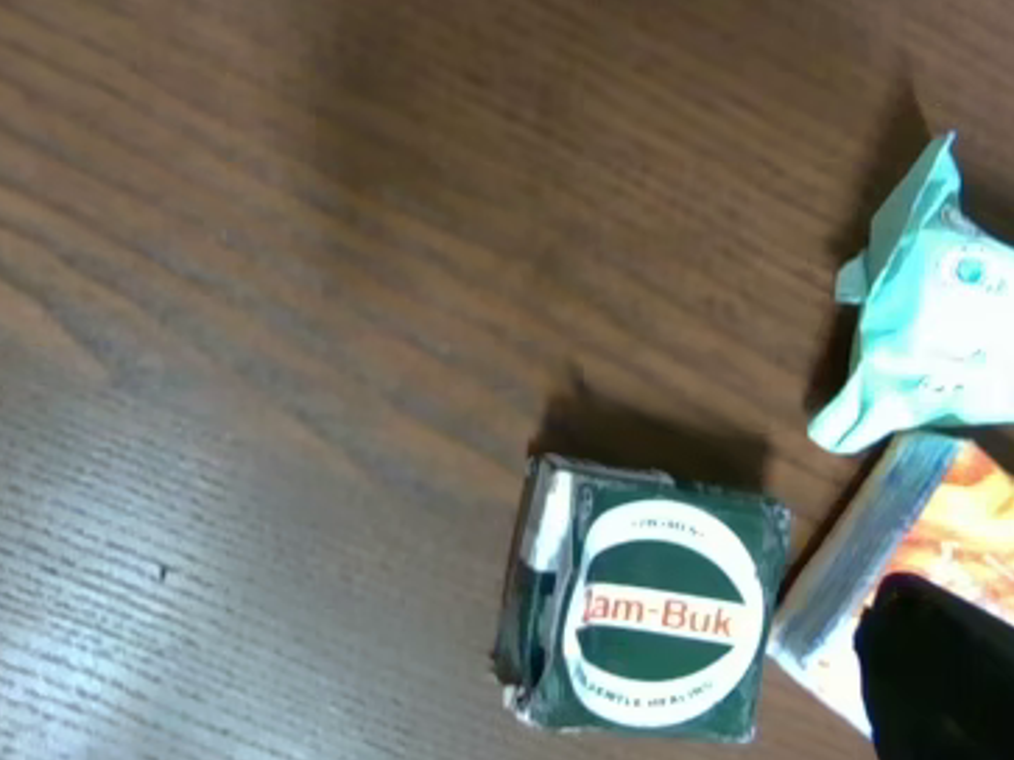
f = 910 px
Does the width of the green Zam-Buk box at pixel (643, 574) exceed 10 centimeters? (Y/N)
N
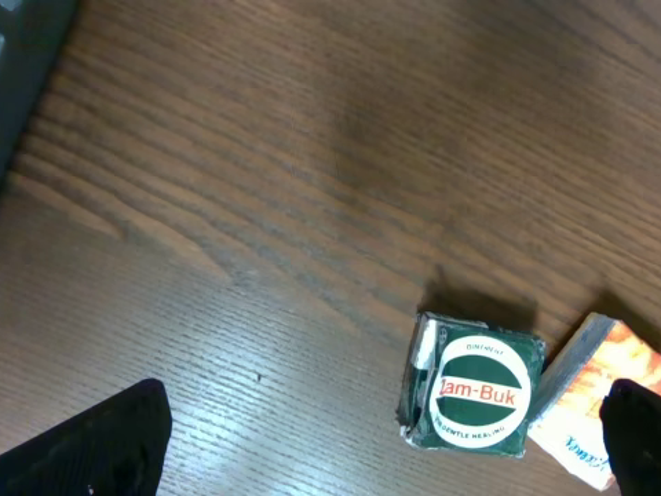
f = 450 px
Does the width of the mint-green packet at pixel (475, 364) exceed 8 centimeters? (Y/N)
N
